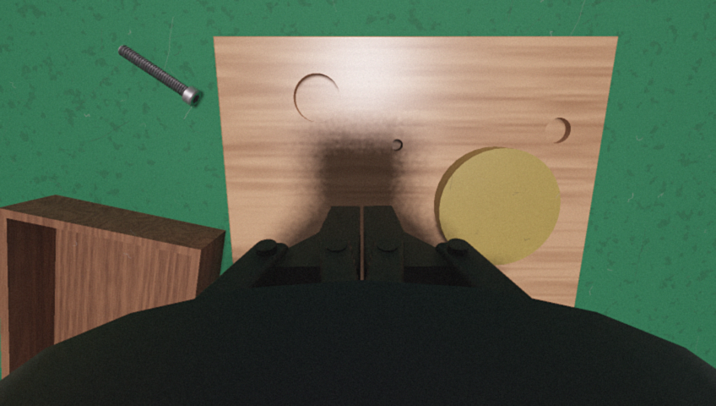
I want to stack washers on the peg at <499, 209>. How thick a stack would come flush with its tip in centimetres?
1.1
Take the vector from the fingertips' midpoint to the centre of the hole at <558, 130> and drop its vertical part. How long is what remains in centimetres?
8.6
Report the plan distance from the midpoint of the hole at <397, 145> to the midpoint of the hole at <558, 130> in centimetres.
6.6
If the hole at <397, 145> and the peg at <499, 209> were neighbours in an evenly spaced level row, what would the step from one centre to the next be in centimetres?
4.8
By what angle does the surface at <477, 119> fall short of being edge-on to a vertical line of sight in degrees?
90
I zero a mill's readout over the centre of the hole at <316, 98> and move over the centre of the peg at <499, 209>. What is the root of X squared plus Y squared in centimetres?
8.6
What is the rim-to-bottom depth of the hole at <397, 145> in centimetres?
0.8
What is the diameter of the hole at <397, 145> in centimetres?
0.5
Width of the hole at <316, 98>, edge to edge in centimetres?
1.9
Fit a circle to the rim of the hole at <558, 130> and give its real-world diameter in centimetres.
1.0
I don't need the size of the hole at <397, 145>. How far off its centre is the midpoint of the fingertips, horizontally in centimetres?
2.9
